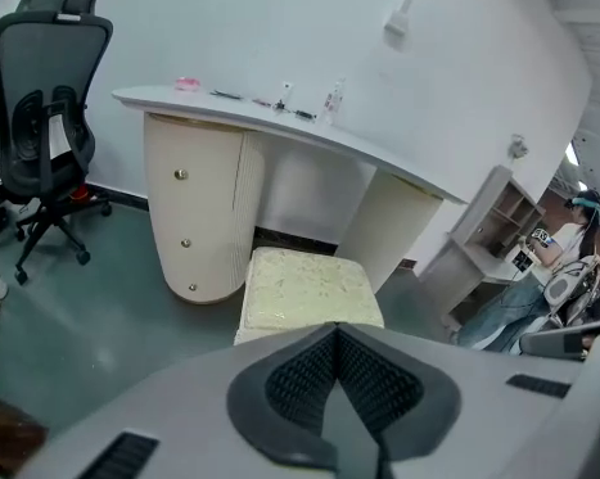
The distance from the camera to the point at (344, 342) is 4 inches.
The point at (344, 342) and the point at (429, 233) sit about 52 inches from each other.
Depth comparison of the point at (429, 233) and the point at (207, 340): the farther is the point at (429, 233).
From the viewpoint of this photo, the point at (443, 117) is 27 inches away.
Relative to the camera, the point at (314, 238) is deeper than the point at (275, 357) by 42 inches.
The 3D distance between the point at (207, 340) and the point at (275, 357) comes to 29 inches.
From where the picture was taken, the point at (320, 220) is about 42 inches away.
